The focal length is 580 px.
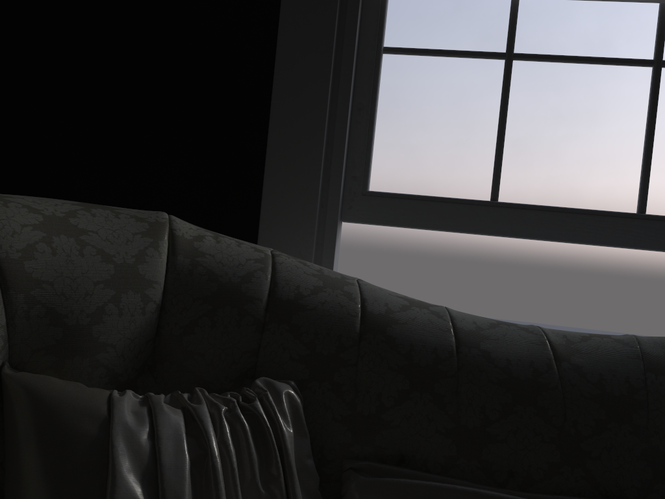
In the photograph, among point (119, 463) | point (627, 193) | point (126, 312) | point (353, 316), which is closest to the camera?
point (119, 463)

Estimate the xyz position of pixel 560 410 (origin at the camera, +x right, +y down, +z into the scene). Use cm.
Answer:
(45, 30, 114)

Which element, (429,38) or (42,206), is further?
(429,38)

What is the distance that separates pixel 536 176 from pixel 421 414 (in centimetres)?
95

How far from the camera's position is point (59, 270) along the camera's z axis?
1.02 metres

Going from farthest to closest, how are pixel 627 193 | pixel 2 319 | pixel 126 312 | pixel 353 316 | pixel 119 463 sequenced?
pixel 627 193
pixel 353 316
pixel 126 312
pixel 2 319
pixel 119 463

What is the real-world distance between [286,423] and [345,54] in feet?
3.90

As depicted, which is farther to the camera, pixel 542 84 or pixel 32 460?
pixel 542 84

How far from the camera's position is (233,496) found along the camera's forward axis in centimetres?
89

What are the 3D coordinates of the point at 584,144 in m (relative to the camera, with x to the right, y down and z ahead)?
(0.76, -0.35, 1.74)

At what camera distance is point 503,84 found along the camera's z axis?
1767mm

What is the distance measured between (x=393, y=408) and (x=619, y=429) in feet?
1.43

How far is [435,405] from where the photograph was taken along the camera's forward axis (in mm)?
1145

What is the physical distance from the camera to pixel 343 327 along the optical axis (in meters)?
1.21

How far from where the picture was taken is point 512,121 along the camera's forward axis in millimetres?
1771

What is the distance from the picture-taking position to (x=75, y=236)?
1.07 metres

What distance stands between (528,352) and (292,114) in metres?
0.99

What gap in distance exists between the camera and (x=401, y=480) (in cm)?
104

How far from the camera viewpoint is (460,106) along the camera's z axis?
1793mm

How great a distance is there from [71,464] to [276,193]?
1.08 meters

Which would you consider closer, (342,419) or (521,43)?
(342,419)

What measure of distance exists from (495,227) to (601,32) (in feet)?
2.17

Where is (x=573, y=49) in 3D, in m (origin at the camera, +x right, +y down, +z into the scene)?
(0.73, -0.64, 1.74)
